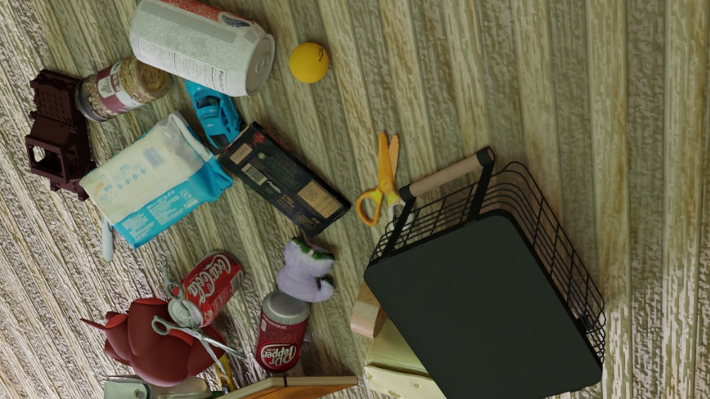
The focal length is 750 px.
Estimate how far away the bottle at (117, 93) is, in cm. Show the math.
Opposite edges: (79, 110), (165, 71)
True size across the view: about 11.0 cm
Apparent size = sqrt((165 - 79)^2 + (110 - 71)^2) = 94 px
Depth = focal length * true size / apparent size = 750 * 11.0 / 94 = 87.8 cm
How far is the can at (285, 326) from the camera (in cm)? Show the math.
Opposite edges: (287, 294), (271, 372)
True size across the view: about 10.7 cm
Apparent size = sqrt((287 - 271)^2 + (372 - 294)^2) = 80 px
Depth = focal length * true size / apparent size = 750 * 10.7 / 80 = 100.3 cm
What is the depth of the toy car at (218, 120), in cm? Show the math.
Opposite edges: (187, 80), (222, 150)
True size across the view: about 8.9 cm
Apparent size = sqrt((222 - 187)^2 + (150 - 80)^2) = 78 px
Depth = focal length * true size / apparent size = 750 * 8.9 / 78 = 85.6 cm
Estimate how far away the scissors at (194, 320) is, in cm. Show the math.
Opposite edges: (220, 253), (220, 371)
True size across the view: about 14.7 cm
Apparent size = 371 - 253 = 118 px
Depth = focal length * true size / apparent size = 750 * 14.7 / 118 = 93.4 cm
